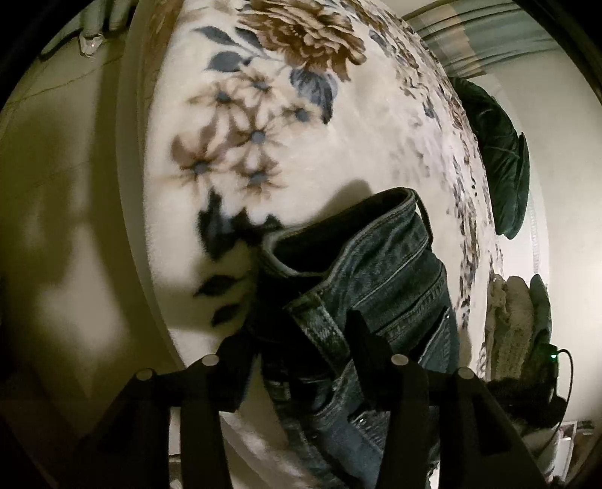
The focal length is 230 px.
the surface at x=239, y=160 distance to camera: 116 mm
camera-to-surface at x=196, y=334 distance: 114 mm
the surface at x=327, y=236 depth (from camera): 125 mm
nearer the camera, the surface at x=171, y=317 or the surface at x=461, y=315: the surface at x=171, y=317
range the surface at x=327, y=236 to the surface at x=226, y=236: 54 mm
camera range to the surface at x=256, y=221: 121 mm
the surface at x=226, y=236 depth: 114 mm
